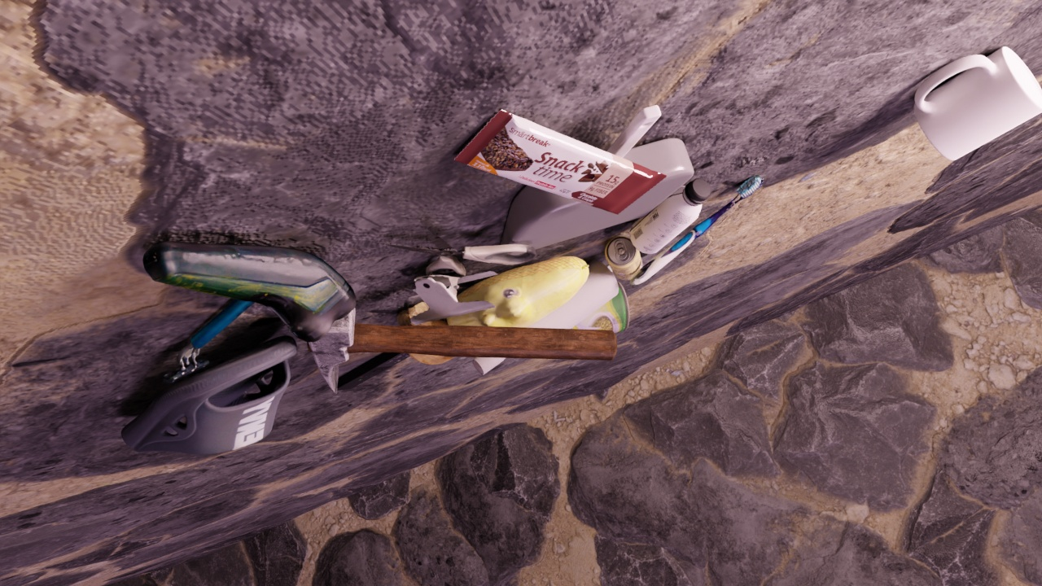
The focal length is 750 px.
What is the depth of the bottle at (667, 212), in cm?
77.4
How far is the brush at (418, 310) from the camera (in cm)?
87.7
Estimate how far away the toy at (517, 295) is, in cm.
81.0
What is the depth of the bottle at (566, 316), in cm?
87.5
